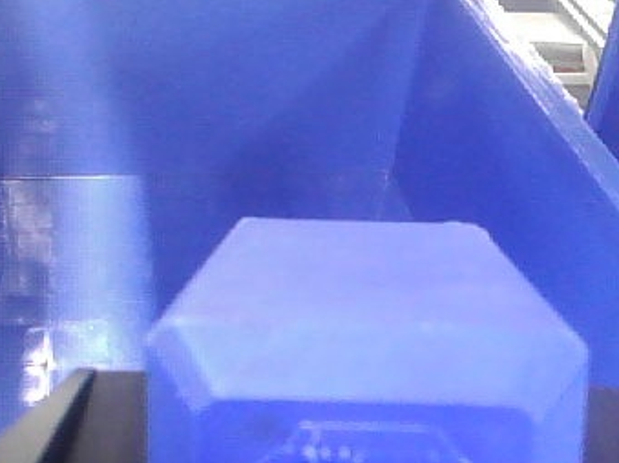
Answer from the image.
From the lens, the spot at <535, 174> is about 0.470 m away.
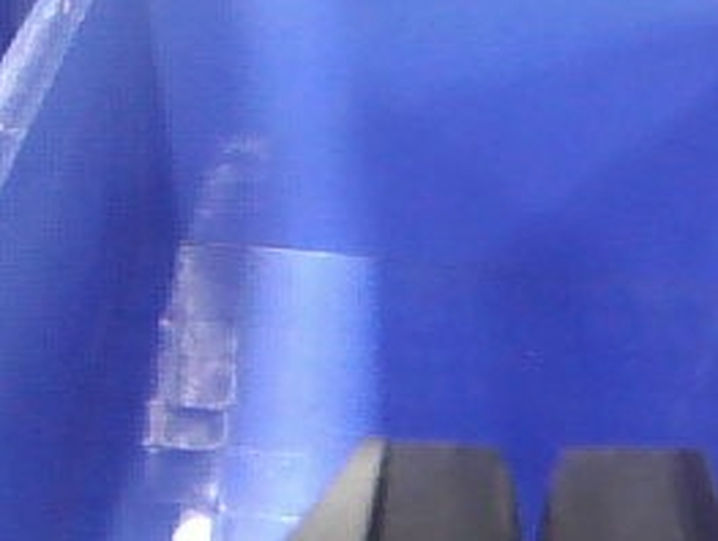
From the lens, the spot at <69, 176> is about 0.479 m away.
